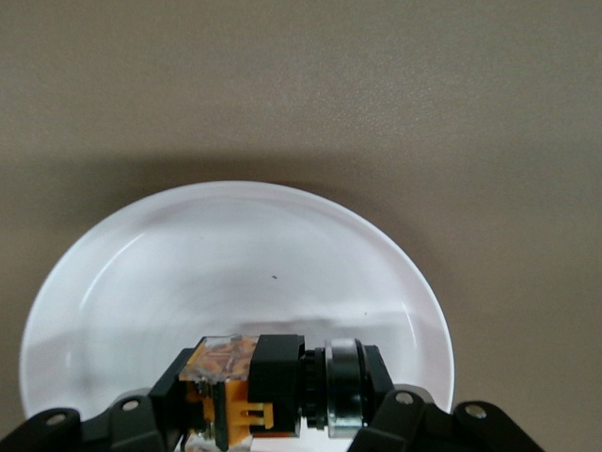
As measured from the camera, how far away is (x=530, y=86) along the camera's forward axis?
15.1cm

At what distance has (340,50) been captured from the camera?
146 millimetres

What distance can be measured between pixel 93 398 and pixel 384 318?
0.140 metres

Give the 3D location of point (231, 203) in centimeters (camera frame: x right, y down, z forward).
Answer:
(-2.9, -1.0, 15.0)

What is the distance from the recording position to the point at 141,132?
150mm

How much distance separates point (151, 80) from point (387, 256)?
0.394 feet

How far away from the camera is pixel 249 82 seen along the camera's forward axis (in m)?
0.147

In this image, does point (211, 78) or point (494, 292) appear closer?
point (211, 78)

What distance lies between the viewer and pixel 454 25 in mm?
145

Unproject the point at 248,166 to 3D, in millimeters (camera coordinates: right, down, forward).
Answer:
(-23, -26, 155)

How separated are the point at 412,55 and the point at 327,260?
9.1cm

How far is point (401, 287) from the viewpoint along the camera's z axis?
15.9cm

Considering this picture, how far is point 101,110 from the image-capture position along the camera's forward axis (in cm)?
14.7

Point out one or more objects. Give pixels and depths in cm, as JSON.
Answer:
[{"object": "orange switch", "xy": [231, 395], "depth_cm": 11.9}, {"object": "pale pink plate", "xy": [235, 254], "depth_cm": 15.8}]

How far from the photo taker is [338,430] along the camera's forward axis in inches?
4.89

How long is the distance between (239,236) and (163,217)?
32 millimetres

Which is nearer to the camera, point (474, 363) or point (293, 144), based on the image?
point (293, 144)

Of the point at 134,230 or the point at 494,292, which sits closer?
the point at 134,230
